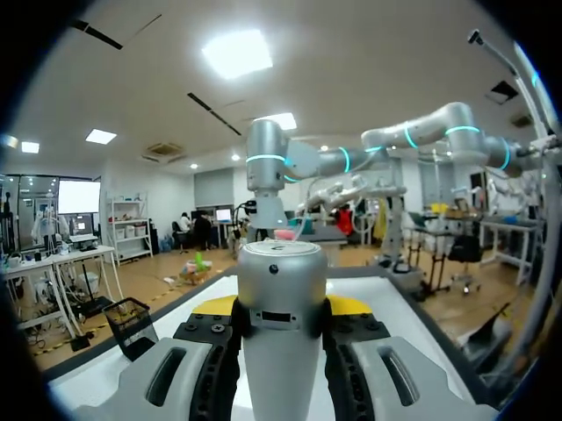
How far does the surface at (412, 82) sit from the surface at (198, 216)?
(a) 5.77 m
(b) 12.21 m
(c) 2.73 m
(a)
How much distance lies between the surface at (145, 239) and the surface at (307, 112), point to point?
(a) 2.19 m
(b) 4.83 m
(c) 1.48 m
(d) 3.25 m
(b)
Do you think the surface at (145, 239) or the surface at (198, 216) is closer to the camera?
(a) the surface at (145, 239)
(b) the surface at (198, 216)
(a)
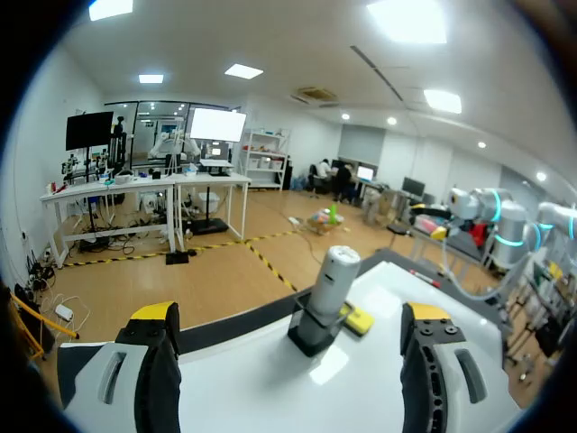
How far does the surface at (172, 149) sit from the surface at (173, 166)?
(a) 0.26 m
(b) 0.14 m
(a)
How much distance lies between the surface at (169, 170) and the surface at (172, 85), point to point?
(a) 1.54 m
(b) 6.01 m
(c) 3.04 m
(c)
Do you think the surface at (172, 149) or the surface at (225, 357) is closer to the camera?
(a) the surface at (225, 357)
(b) the surface at (172, 149)
(a)
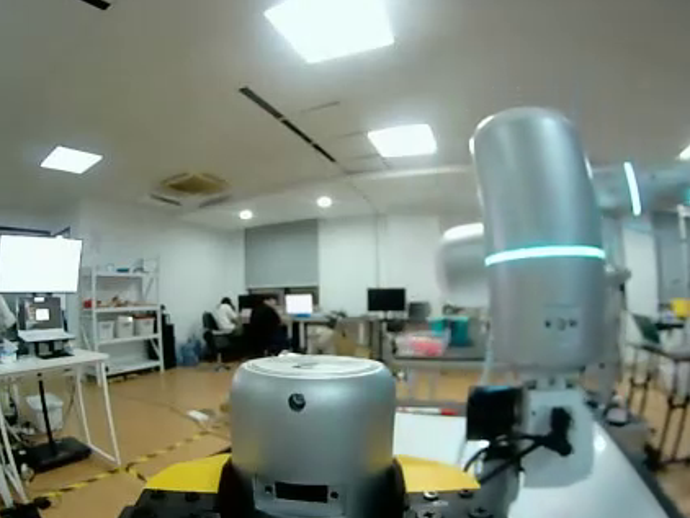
How far does the surface at (36, 296) sit from the surface at (218, 373)?
(a) 3.22 m
(b) 6.49 m
(c) 13.07 m
(a)
How much distance lies between the surface at (90, 286) and the surface at (144, 433), point to point?
(a) 2.73 m
(b) 1.87 m
(a)
Do you think the surface at (66, 105) or the surface at (218, 373) is closer to the camera?
(a) the surface at (66, 105)
(b) the surface at (218, 373)
(a)
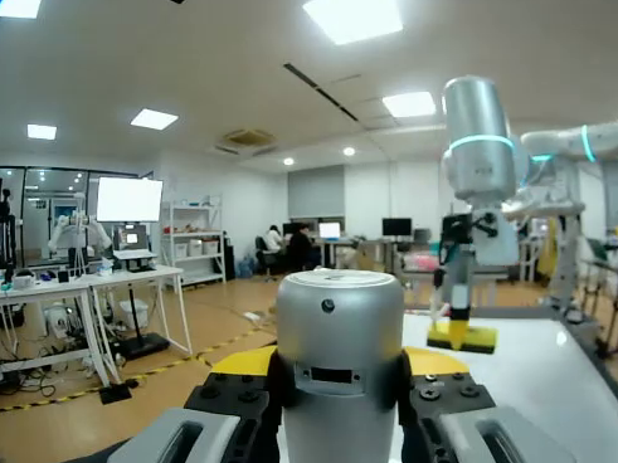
How far does the surface at (478, 243) sit from the surface at (300, 16)?
(a) 0.97 m
(b) 1.45 m
(c) 2.16 m
(c)
How much distance lies between the surface at (223, 291) and the surface at (120, 183), point to point?
(a) 5.20 m
(b) 2.85 m
(c) 0.86 m
(d) 1.57 m
(b)
Do you think the surface at (300, 16) or the surface at (337, 161) is closer to the camera?
(a) the surface at (337, 161)
(b) the surface at (300, 16)
(b)
